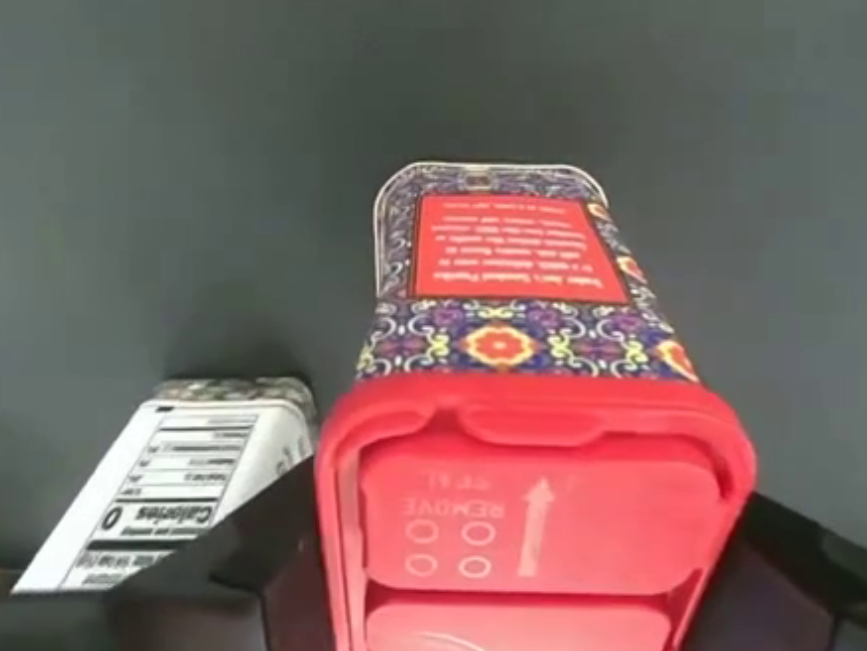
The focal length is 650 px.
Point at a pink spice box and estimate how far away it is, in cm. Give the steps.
Pixel: (510, 395)
Edge pixels: (322, 436), (748, 436)
Apparent size = 748 - 322 = 426 px
Physical size ≈ 4.3 cm
Distance from the camera = focal length × physical size / apparent size = 650 × 4.3 / 426 = 6.6 cm
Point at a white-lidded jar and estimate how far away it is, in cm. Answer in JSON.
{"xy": [179, 495], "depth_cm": 12.6}
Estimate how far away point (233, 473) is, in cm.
13.1
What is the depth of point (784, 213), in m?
0.13
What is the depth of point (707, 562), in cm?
7.1
